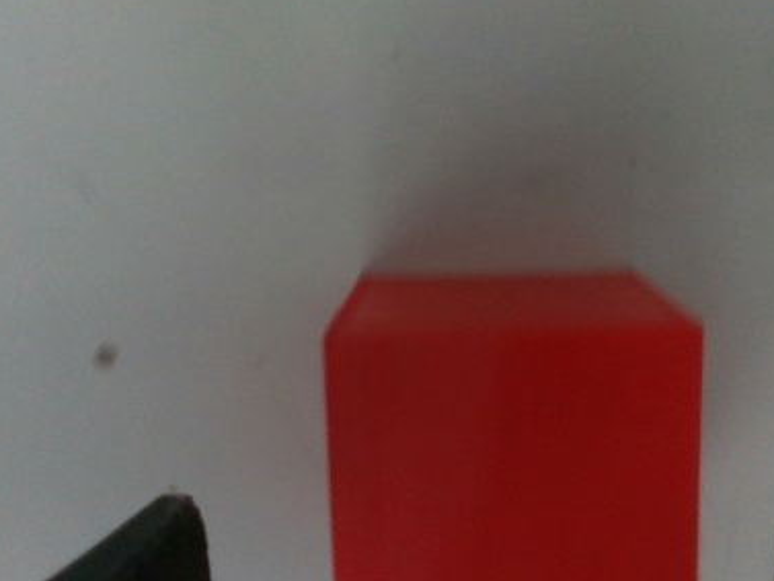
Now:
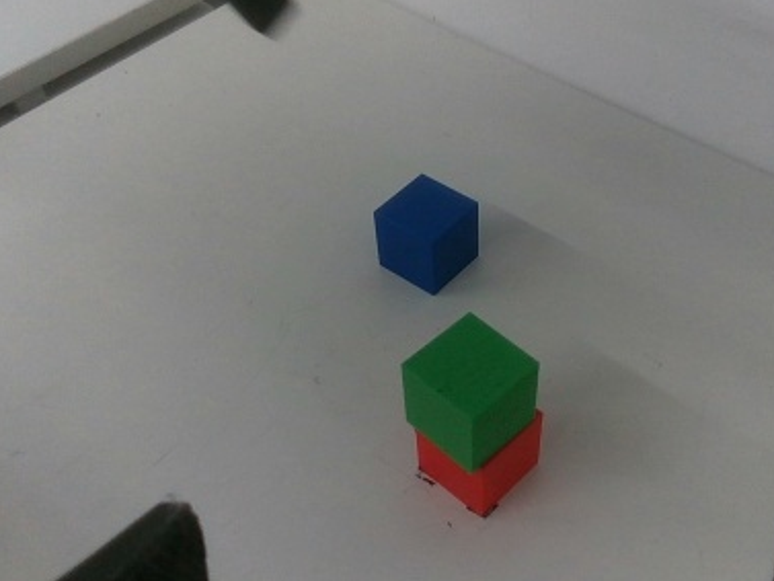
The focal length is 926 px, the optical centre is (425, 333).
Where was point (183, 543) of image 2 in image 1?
on the gripper
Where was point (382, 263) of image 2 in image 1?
out of view
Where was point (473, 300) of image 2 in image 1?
out of view
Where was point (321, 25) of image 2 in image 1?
out of view
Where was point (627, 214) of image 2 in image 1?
out of view
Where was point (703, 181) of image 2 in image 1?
out of view
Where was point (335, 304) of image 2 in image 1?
out of view
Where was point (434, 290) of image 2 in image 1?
out of view
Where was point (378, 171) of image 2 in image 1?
out of view
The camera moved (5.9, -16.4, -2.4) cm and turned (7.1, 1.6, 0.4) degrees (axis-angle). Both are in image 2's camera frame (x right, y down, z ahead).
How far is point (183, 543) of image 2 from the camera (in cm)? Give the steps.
Same point in image 1: it moves with the camera, so can't triangulate
Depth by eye ≈ 11.0 cm
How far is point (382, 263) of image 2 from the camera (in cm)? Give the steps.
Same point in image 1: out of view, so can't triangulate
Depth by eye ≈ 62.9 cm
